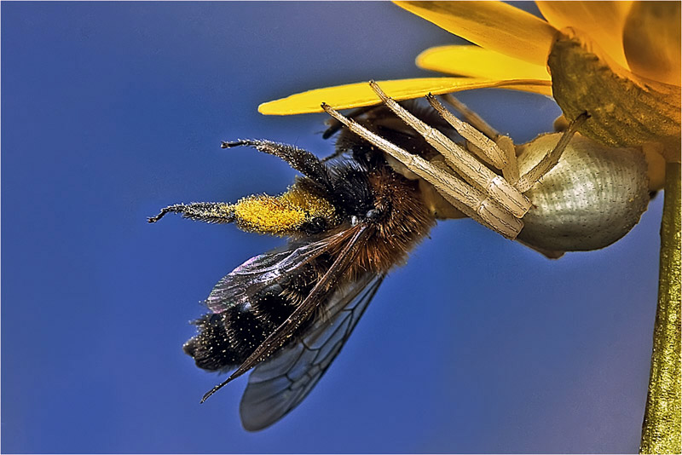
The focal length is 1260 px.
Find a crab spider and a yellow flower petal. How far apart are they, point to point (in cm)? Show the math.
Crab spider: pixel (524, 178), depth: about 4.3 cm
Yellow flower petal: pixel (391, 90), depth: about 4.3 cm
Difference in the image plane: about 0.5 cm
Depth difference = 4.3 - 4.3 = 0.0 cm
Straight-line distance = sqrt(difference in the image plane^2 + depth difference^2) = sqrt(0.5^2 + 0.0^2) = 0.5 cm
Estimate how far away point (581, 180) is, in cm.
4.2
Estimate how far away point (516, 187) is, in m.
0.043
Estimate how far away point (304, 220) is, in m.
0.045
